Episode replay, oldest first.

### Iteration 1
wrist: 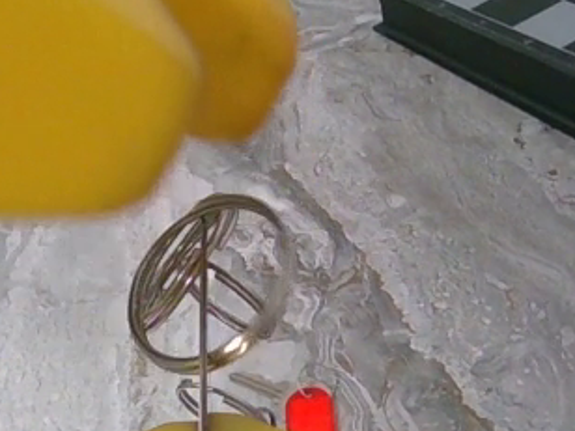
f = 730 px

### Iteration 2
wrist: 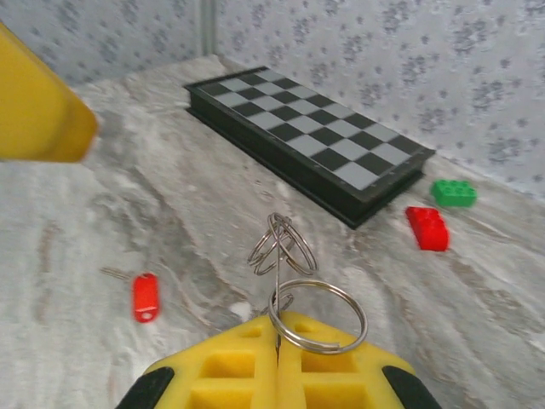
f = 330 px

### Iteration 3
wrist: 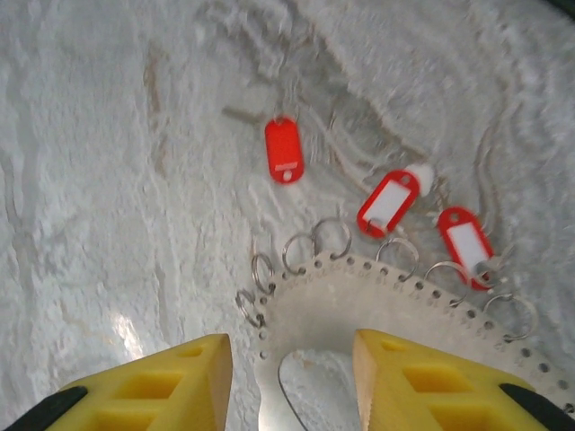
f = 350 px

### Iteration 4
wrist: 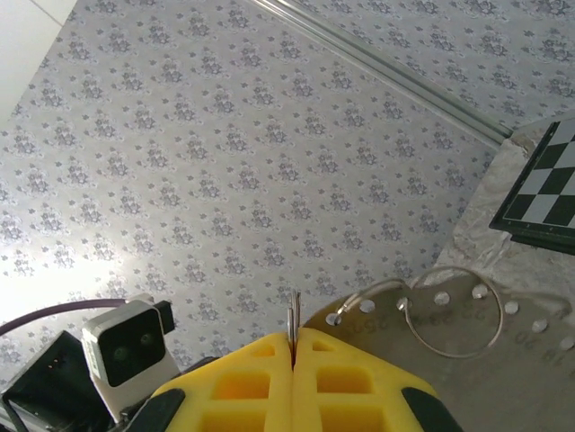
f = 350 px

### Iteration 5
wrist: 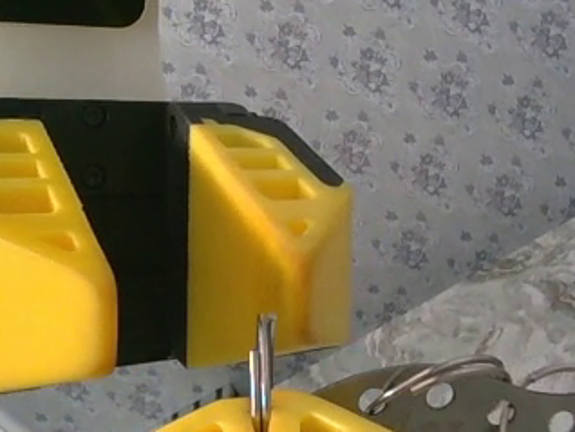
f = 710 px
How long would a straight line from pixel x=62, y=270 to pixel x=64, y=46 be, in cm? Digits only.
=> 9.2
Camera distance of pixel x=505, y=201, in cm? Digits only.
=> 77.6
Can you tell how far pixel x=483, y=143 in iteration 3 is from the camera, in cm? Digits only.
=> 21.8
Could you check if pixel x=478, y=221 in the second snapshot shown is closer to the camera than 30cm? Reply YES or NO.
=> NO.
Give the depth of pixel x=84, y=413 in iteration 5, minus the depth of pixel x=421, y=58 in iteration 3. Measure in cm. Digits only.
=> 57.2
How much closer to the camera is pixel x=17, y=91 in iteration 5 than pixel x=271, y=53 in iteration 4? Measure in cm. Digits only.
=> 59.1
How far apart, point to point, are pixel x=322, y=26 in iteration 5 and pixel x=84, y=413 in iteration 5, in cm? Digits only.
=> 51.0
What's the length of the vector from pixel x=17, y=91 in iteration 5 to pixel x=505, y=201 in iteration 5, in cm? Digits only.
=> 67.7
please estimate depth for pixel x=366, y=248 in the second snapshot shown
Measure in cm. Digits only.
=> 36.7
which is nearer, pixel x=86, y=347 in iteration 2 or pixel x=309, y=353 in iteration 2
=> pixel x=309, y=353 in iteration 2
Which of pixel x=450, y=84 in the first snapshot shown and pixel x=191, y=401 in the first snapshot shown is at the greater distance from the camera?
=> pixel x=450, y=84 in the first snapshot shown
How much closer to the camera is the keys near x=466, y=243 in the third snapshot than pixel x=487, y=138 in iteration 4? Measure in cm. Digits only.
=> 57.2
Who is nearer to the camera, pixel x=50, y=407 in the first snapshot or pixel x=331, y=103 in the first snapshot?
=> pixel x=50, y=407 in the first snapshot
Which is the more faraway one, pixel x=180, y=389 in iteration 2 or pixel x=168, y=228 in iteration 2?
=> pixel x=168, y=228 in iteration 2
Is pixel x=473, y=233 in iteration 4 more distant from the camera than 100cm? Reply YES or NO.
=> NO.
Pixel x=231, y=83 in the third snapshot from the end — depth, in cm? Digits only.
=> 25.4
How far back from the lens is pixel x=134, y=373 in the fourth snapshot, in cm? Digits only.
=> 22.5
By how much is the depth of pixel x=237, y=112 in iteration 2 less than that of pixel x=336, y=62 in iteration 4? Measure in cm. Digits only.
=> 28.0
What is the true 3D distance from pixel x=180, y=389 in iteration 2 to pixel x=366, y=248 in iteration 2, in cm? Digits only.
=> 33.2
